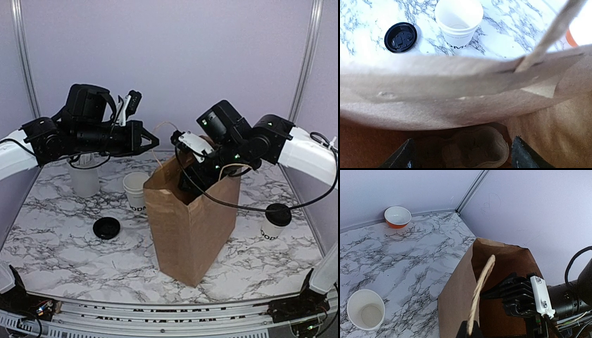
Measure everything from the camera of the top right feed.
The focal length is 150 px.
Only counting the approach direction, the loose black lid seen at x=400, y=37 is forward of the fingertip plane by 30.5 centimeters.
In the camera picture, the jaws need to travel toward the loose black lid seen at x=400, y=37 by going up.
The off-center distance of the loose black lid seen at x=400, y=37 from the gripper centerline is 16.4 centimeters to the left.
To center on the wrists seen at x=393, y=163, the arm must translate left.
